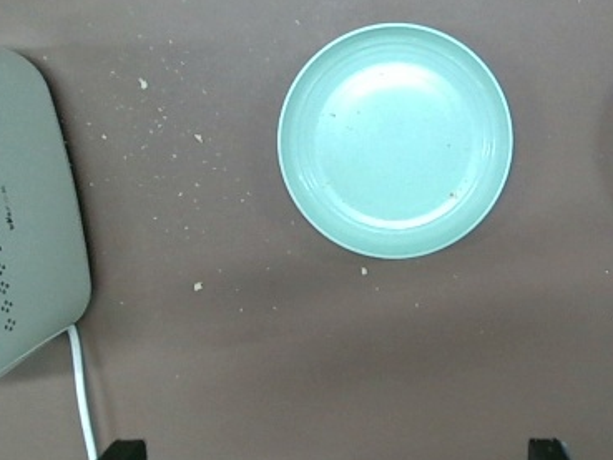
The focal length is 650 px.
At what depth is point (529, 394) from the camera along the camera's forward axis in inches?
23.20

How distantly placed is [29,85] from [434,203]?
345 millimetres

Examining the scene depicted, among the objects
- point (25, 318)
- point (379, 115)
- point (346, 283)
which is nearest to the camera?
point (25, 318)

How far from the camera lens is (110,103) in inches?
22.67

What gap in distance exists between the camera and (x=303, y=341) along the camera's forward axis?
1.971ft

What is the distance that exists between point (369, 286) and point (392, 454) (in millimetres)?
167

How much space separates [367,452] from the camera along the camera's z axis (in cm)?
61.6

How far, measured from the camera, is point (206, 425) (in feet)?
2.054

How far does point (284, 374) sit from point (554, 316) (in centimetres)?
25.5

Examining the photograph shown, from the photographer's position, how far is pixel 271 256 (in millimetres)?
589

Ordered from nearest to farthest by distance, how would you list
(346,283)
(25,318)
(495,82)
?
(25,318) < (495,82) < (346,283)

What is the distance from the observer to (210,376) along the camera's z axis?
0.616m

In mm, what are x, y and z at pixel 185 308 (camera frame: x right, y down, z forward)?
(-109, 71, 606)

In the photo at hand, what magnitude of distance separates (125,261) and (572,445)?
1.482 ft

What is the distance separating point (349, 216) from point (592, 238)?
21.9cm

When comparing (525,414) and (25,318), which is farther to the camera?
(525,414)

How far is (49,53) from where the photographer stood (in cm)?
57.3

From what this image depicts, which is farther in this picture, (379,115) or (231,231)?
(231,231)

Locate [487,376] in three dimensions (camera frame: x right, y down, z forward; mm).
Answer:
(169, 137, 590)

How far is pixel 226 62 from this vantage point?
559 millimetres

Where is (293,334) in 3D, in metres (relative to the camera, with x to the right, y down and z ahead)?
(-0.011, 0.096, 0.600)

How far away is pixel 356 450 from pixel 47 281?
315 mm
